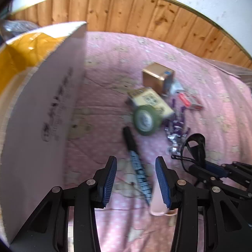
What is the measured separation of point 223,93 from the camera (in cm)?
34.8

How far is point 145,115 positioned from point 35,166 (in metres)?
0.157

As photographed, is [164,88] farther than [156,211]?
Yes

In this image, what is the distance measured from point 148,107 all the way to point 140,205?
0.470 feet

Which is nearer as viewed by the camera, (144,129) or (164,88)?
(144,129)

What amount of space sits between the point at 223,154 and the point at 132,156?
9.37 inches

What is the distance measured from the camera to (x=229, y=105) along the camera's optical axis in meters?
0.331

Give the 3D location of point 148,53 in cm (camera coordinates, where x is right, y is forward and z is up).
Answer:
(7.4, 35.7, 25.3)

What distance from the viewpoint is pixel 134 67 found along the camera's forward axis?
28.8 cm

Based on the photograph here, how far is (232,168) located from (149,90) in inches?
8.07

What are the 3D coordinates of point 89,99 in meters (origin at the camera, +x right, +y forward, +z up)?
(-0.067, 0.207, 0.048)

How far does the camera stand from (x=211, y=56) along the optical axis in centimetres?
43.7

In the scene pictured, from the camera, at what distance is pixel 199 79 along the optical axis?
371mm

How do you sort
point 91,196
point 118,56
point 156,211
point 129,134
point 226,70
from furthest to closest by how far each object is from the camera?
point 226,70 → point 118,56 → point 129,134 → point 156,211 → point 91,196

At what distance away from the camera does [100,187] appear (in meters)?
0.073

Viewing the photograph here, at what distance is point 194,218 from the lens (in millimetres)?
40

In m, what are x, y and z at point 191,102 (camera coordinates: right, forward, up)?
(0.146, 0.235, 0.054)

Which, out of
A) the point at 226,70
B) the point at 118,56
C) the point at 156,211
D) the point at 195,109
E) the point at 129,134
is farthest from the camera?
the point at 226,70

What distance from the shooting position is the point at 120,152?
17.2 cm

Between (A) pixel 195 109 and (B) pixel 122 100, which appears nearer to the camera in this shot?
(B) pixel 122 100

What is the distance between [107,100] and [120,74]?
0.285ft

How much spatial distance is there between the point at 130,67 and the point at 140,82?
0.201 ft

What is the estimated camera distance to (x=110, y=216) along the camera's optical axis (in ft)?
0.404
